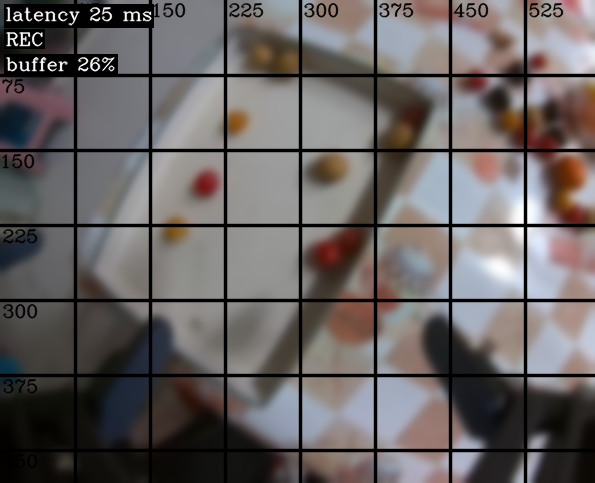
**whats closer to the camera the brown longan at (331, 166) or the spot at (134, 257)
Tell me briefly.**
Looks like the brown longan at (331, 166).

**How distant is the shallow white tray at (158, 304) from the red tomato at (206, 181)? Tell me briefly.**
It comes to 12.8 cm.

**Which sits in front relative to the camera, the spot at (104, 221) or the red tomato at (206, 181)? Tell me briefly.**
The red tomato at (206, 181) is nearer.

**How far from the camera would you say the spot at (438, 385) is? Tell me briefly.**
That's 23.2 cm.

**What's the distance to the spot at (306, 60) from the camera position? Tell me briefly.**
That's 25.1 cm.

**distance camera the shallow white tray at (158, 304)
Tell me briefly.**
Maybe 26.4 cm.

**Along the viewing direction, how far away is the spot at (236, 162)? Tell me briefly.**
Roughly 26.3 cm from the viewpoint.

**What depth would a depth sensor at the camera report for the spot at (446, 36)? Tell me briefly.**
24.7 cm.

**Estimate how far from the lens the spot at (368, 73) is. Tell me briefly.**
22.8 cm from the camera.

